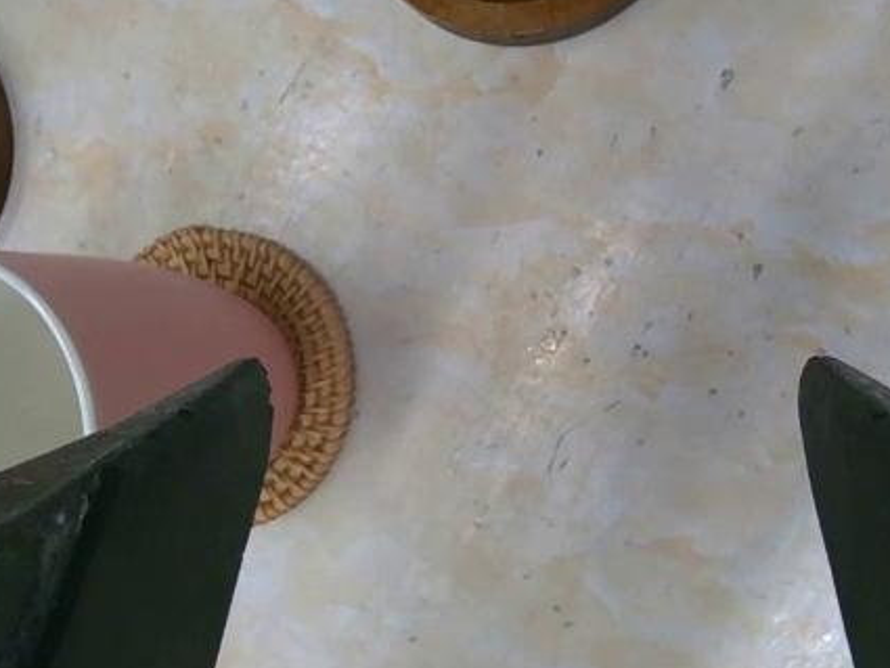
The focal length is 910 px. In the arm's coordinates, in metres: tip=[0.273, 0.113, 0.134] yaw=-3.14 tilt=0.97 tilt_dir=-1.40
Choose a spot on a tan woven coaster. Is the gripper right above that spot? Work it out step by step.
Tan woven coaster: pixel (233, 258)
Spot straight below the gripper: (637, 356)
Error right in the picture ≈ -0.131 m
Error up in the picture ≈ 0.030 m
Picture right, in the arm's axes = (cos(yaw), sin(yaw)) = (cos(-3.14), sin(-3.14)) = (-1.000, -0.002)
Picture up, in the arm's axes = (-sin(yaw), cos(yaw)) = (0.002, -1.000)
Move = error right * picture right + error up * picture up = -0.131 * (-1.000, -0.002) + 0.030 * (0.002, -1.000) = (0.131, -0.030) m
Target = tip + move = (0.273, 0.113) + (0.131, -0.030) = (0.404, 0.083) m
Length of the move = sqrt(0.131^2 + (-0.030)^2) = 0.134 m
Lined up (within 0.02 m)? 0.134 >= 0.02, so no
